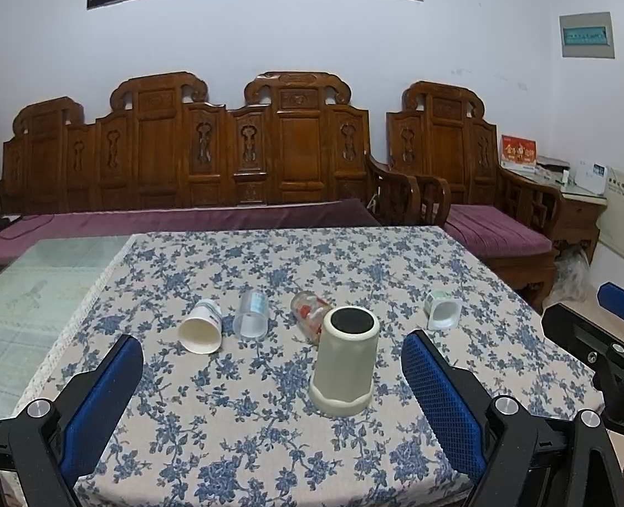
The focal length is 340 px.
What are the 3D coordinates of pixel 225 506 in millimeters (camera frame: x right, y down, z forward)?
(-85, 280, 291)

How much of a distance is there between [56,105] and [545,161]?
2886 millimetres

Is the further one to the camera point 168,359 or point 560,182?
point 560,182

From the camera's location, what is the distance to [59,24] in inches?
45.93

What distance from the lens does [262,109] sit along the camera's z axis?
1.534m

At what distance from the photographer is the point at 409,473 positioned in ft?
1.108

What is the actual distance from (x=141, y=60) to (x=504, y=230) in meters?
1.914

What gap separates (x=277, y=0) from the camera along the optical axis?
4.435 ft

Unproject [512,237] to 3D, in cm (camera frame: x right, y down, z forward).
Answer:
(85.8, -6.0, 127.3)

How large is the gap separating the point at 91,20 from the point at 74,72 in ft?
1.020

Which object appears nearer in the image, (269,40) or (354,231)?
(354,231)

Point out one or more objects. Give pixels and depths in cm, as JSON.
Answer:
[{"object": "beige cup", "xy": [343, 367], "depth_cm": 39.1}, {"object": "floral worktop", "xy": [219, 431], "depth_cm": 38.6}]

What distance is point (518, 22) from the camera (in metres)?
1.490

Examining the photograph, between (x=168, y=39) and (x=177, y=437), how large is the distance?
5.657ft

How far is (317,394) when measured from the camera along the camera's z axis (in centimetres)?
42.8

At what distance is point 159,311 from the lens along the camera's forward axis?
612 millimetres

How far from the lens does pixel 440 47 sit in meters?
1.534

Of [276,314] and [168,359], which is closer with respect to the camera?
[168,359]
